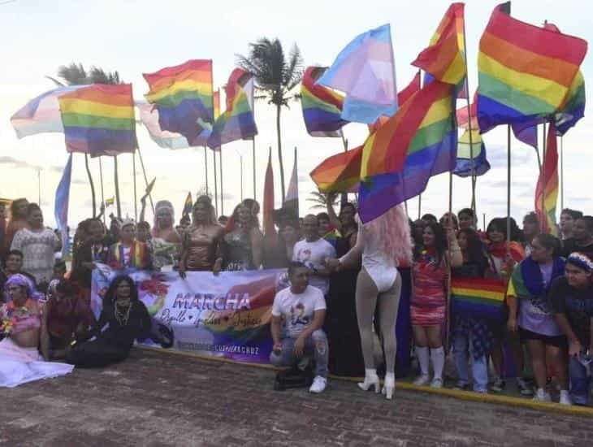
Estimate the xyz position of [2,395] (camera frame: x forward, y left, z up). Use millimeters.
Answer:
(4906, 2707, -1584)

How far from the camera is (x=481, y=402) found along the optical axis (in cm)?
464

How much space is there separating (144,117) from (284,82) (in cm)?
1565

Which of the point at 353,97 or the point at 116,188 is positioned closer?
the point at 353,97

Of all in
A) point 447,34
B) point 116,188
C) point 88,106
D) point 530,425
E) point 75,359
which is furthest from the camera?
point 116,188

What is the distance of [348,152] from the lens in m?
5.97

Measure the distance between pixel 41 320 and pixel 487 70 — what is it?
5610mm

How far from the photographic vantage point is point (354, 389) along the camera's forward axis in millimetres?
4996

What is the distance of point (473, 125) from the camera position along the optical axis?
27.2 ft

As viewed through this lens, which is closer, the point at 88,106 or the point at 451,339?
the point at 451,339

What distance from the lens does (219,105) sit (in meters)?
11.5

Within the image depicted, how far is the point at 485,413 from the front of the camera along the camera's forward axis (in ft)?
14.4

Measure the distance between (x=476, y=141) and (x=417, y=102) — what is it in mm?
4431

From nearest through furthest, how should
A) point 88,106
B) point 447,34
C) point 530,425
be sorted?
point 530,425
point 447,34
point 88,106

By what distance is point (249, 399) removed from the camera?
4738 millimetres

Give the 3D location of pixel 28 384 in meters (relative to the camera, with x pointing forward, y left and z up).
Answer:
(5.28, 2.66, -1.59)

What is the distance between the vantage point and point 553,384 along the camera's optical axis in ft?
16.7

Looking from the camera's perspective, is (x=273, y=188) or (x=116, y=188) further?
(x=116, y=188)

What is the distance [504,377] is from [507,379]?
0.04 metres

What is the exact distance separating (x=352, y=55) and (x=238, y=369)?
3.57 metres

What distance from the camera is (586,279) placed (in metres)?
4.36

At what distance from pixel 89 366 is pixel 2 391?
3.19 ft

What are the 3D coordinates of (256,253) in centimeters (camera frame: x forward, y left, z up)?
(624, 47, -35)
